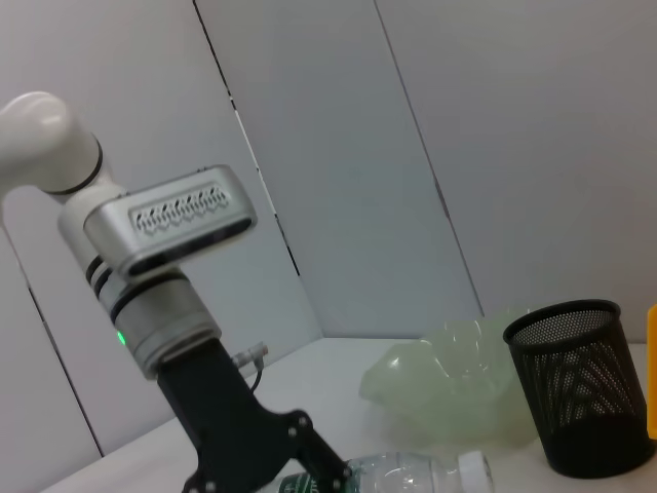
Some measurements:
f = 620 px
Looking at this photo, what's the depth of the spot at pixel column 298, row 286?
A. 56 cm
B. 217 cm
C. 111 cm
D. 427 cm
C. 111 cm
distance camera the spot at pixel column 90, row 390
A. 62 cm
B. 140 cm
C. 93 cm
C. 93 cm
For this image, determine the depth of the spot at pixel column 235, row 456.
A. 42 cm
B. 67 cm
A. 42 cm
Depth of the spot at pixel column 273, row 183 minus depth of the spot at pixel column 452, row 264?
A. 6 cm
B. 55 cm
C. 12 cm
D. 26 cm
D. 26 cm
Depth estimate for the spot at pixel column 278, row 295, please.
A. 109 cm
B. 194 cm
A. 109 cm
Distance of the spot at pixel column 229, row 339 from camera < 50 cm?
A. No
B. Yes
A. No
